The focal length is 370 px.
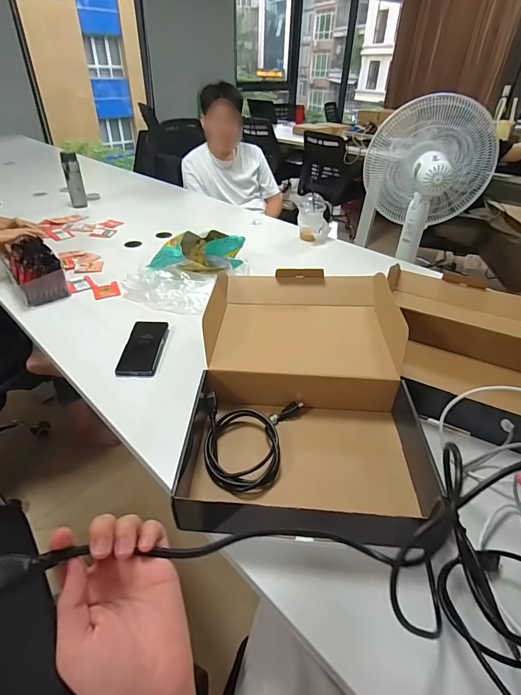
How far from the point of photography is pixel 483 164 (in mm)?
1273

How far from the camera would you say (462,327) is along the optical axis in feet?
2.511

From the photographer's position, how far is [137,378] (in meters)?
0.736

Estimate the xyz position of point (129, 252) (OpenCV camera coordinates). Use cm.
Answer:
(-42.4, -31.1, 118.1)

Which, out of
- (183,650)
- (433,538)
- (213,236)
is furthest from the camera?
(213,236)

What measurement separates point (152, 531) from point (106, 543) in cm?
3.5

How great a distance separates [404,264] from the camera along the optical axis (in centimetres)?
106.1

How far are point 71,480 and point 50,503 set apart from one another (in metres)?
0.091

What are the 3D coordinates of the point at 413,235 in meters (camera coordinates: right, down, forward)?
(0.562, -0.419, 1.355)

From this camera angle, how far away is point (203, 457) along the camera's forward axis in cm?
58.0

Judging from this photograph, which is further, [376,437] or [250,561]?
[376,437]

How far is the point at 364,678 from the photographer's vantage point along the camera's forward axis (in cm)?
41.0

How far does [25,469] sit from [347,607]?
144.1cm

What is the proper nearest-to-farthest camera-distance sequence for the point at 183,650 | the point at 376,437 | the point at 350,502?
1. the point at 183,650
2. the point at 350,502
3. the point at 376,437

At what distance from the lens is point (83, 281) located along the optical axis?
101.9 cm

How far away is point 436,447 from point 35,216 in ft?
5.660

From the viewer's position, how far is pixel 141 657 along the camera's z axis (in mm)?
265

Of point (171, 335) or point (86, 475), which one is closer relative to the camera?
point (171, 335)

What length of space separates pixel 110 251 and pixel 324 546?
1.061m

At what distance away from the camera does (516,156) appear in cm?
214.2

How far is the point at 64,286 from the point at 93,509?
0.807 meters

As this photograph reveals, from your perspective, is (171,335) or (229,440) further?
(171,335)

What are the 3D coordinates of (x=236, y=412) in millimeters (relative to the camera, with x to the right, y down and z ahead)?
(-41, 107, 633)
